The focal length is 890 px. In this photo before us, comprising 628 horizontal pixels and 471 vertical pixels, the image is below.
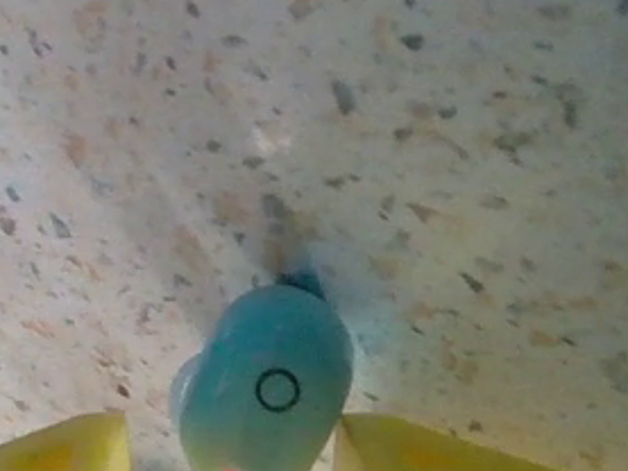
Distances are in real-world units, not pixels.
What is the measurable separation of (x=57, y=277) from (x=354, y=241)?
0.046m

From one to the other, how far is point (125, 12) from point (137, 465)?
70 mm

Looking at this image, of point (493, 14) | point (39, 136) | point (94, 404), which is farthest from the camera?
point (94, 404)

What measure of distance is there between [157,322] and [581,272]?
0.052 metres

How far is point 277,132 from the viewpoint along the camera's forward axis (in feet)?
0.277

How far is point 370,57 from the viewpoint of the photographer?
75 mm

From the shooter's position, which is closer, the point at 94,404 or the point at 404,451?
the point at 404,451

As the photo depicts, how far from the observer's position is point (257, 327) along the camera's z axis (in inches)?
3.45

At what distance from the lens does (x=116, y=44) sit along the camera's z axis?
0.286 ft

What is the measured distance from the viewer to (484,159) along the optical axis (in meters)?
0.076

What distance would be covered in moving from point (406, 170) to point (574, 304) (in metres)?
0.018

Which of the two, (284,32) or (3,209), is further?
(3,209)

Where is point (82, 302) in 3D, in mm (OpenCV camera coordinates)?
(-30, 9, 114)

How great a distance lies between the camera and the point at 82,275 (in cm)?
11.1

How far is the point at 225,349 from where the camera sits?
89 mm

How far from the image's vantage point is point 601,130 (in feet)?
0.229

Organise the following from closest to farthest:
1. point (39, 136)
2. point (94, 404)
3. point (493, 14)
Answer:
point (493, 14)
point (39, 136)
point (94, 404)

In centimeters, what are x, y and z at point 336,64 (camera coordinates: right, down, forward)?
(0.2, -1.5, 7.7)

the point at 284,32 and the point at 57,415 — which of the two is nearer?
the point at 284,32

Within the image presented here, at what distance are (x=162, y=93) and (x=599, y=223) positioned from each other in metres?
0.043

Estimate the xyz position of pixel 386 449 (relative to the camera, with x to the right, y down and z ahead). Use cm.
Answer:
(0.6, 1.9, 8.3)

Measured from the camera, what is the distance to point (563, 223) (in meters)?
0.076
